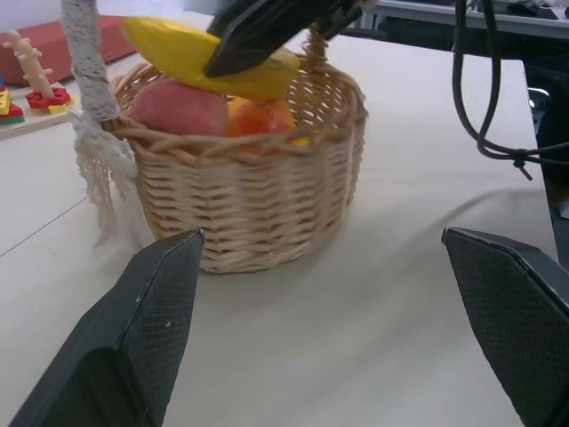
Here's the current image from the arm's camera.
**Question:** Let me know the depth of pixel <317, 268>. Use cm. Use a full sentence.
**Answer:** Relative to the camera, pixel <317, 268> sits at a depth of 25.8 cm.

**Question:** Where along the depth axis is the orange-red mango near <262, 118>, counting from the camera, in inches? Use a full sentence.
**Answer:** Seen from the camera, the orange-red mango near <262, 118> lies at a depth of 10.1 in.

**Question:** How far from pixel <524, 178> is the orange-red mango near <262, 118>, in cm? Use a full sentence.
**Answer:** The distance from the orange-red mango near <262, 118> to pixel <524, 178> is 28.4 cm.

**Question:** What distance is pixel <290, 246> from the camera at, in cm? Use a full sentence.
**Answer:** Pixel <290, 246> appears at a camera distance of 23.0 cm.

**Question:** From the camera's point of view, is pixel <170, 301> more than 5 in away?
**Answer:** No

